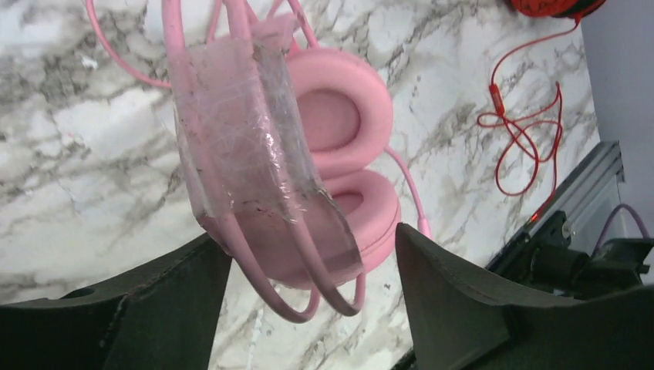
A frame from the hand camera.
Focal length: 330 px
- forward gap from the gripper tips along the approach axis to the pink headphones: 11.4 cm
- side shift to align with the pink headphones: 1.4 cm right
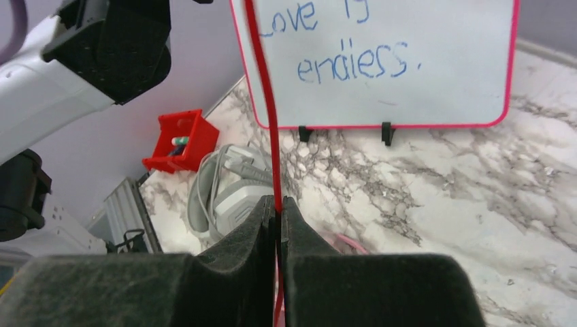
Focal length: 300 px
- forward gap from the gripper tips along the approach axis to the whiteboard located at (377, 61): 31.7 cm
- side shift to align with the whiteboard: 13.7 cm right
